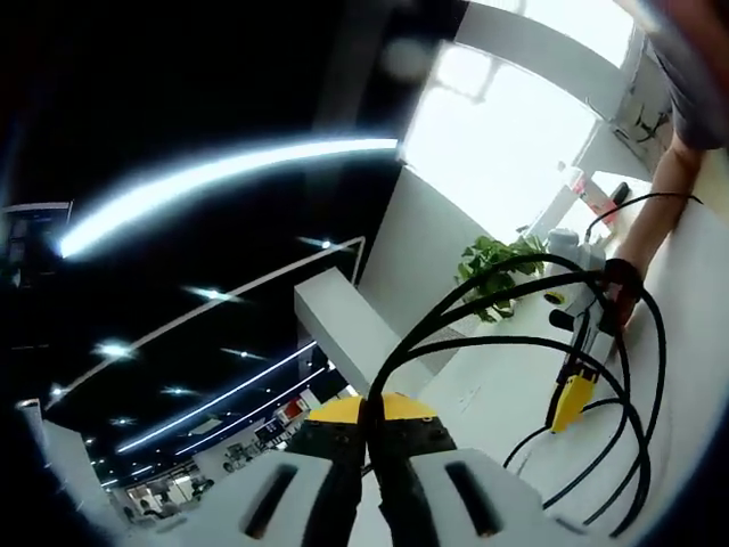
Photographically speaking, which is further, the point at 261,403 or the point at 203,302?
the point at 261,403

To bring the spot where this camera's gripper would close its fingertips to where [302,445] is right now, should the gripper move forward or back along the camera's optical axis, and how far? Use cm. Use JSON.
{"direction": "back", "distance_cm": 5.6}

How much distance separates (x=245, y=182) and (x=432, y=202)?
6.790 ft

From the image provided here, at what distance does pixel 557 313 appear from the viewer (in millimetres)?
250

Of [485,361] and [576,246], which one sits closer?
[576,246]

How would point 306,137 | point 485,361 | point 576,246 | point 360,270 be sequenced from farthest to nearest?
1. point 360,270
2. point 306,137
3. point 485,361
4. point 576,246

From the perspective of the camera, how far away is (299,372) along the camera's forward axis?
5120mm

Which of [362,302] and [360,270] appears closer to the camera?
[362,302]

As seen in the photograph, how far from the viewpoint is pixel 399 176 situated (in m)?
2.929

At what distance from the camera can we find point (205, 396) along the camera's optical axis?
3.635 meters

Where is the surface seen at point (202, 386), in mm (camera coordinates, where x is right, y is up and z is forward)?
(-3274, -2088, 3394)

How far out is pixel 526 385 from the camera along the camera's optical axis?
0.303 metres

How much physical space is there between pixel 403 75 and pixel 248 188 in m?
2.027

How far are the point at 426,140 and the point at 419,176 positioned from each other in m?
0.457

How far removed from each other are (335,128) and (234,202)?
1.221m

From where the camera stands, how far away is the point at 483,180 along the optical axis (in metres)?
2.161

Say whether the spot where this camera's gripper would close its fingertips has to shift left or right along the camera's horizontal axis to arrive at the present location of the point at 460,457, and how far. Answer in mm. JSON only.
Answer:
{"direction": "right", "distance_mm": 30}

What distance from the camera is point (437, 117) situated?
217.0 centimetres

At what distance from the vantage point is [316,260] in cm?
340.7

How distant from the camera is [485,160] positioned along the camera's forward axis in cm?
203.7

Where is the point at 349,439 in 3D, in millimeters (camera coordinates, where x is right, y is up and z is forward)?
(-9, -58, 73)

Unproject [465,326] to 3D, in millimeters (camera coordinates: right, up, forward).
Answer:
(572, -301, 1392)

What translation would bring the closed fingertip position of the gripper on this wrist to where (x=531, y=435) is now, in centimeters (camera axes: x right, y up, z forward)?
(18.5, -13.2, 6.2)

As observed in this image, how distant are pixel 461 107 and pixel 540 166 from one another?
1009 mm

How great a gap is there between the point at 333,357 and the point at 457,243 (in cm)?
218.8

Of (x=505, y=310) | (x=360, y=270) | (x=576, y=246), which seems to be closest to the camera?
(x=576, y=246)

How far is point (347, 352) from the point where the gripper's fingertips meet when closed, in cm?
280.5
